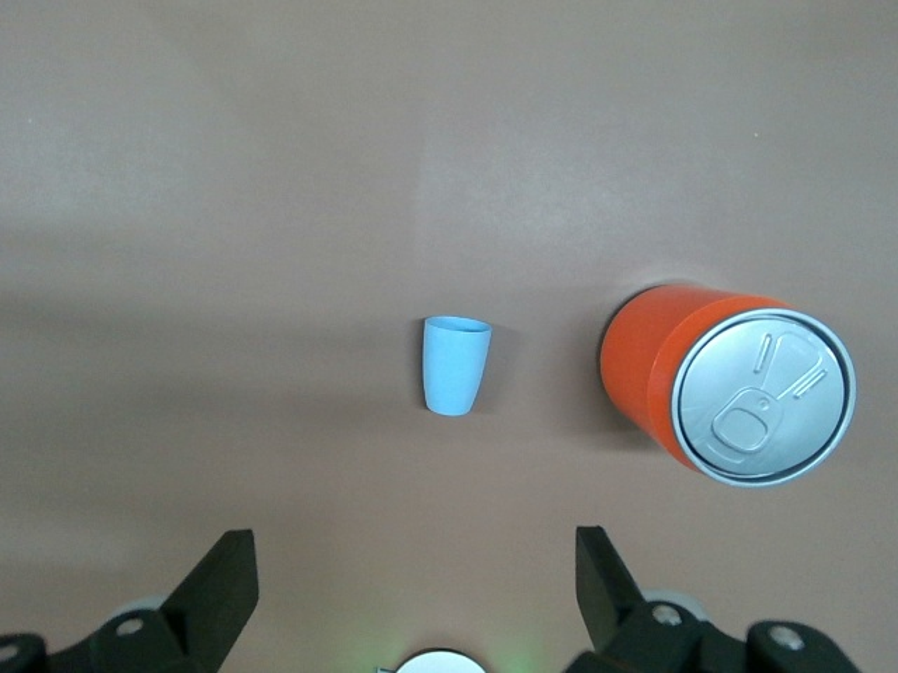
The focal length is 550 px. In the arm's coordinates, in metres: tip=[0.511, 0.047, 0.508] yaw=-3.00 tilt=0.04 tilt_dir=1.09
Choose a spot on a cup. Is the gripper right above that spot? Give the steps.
Cup: at (456, 342)
Going straight down, the gripper lands at: (447, 334)
Offset right in the picture ≈ 0.011 m
Offset up in the picture ≈ -0.010 m
Picture right, in the arm's axes = (cos(yaw), sin(yaw)) = (cos(-3.00), sin(-3.00)) = (-0.990, -0.141)
Picture up, in the arm's axes = (-sin(yaw), cos(yaw)) = (0.141, -0.990)
Move = offset right · picture right + offset up · picture up = 0.011 · (-0.990, -0.141) + (-0.010) · (0.141, -0.990) = (-0.012, 0.008) m
Target = tip + move = (0.511, 0.047) + (-0.012, 0.008) = (0.499, 0.055) m
Distance to move = √((-0.012)² + 0.008²) = 0.014 m
Lined up (within 0.02 m)? 0.014 < 0.02, so yes
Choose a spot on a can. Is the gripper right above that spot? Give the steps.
Can: at (737, 379)
Going straight down, the gripper lands at: (447, 334)
Offset right in the picture ≈ 0.257 m
Offset up in the picture ≈ -0.024 m
Picture right, in the arm's axes = (cos(yaw), sin(yaw)) = (cos(-3.00), sin(-3.00)) = (-0.990, -0.141)
Picture up, in the arm's axes = (-sin(yaw), cos(yaw)) = (0.141, -0.990)
Move = offset right · picture right + offset up · picture up = 0.257 · (-0.990, -0.141) + (-0.024) · (0.141, -0.990) = (-0.258, -0.012) m
Target = tip + move = (0.511, 0.047) + (-0.258, -0.012) = (0.253, 0.035) m
Distance to move = √((-0.258)² + (-0.012)²) = 0.258 m
Lined up (within 0.02 m)? 0.258 ≥ 0.02, so no
